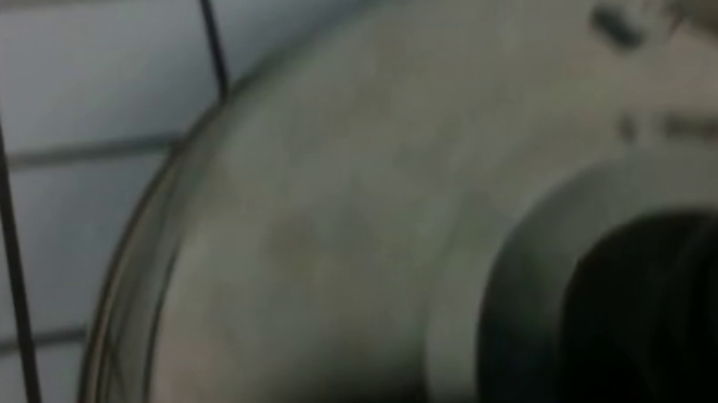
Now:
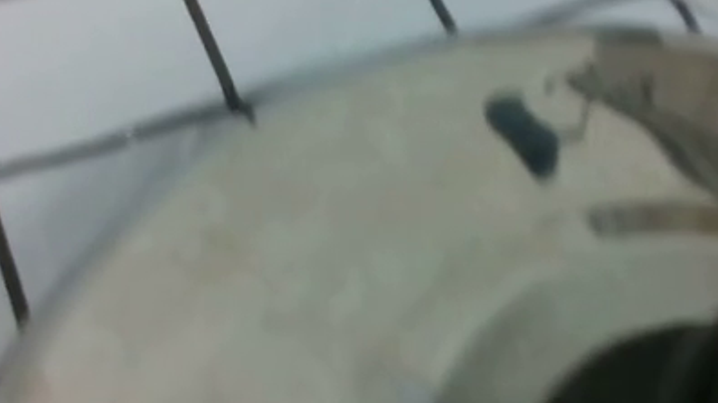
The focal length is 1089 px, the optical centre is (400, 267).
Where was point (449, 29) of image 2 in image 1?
out of view
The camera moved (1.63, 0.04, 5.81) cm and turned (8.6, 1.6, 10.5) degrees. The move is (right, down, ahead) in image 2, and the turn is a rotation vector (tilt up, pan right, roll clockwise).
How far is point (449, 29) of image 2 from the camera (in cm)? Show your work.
In image 1: out of view, so can't triangulate
Depth ≈ 26.3 cm
